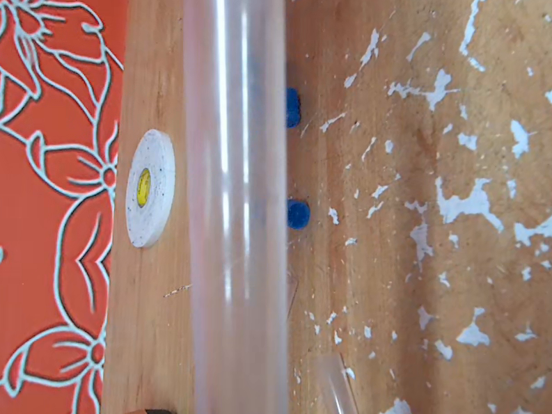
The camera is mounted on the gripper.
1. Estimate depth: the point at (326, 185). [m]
0.277 metres
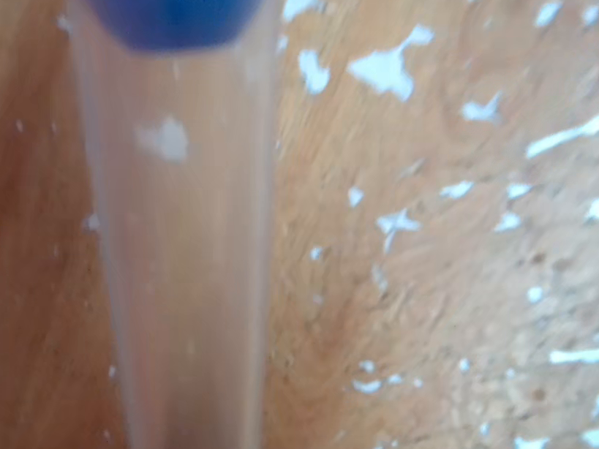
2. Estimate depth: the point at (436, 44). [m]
0.109 metres
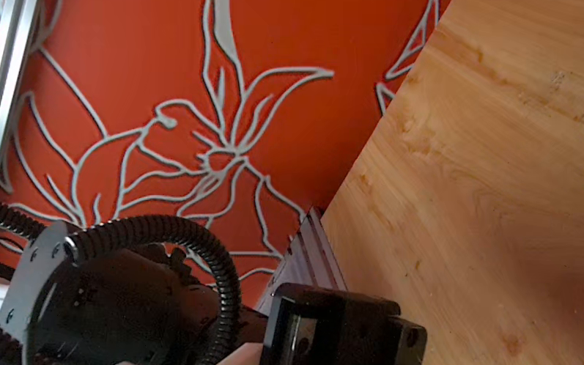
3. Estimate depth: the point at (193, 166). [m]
0.678 metres
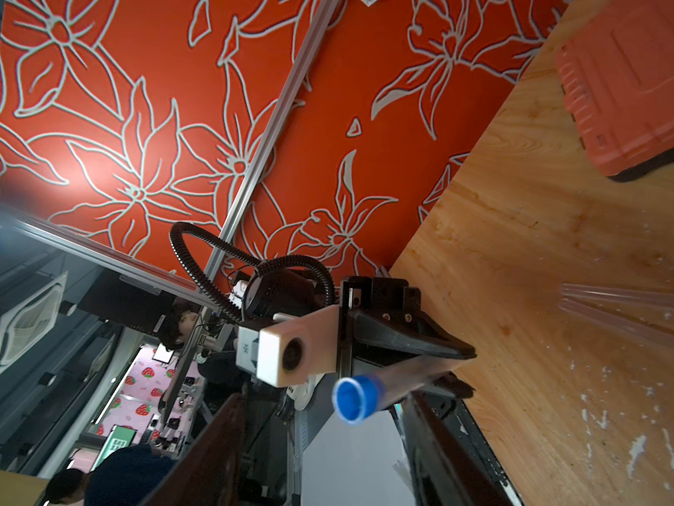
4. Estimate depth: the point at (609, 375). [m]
0.312 metres
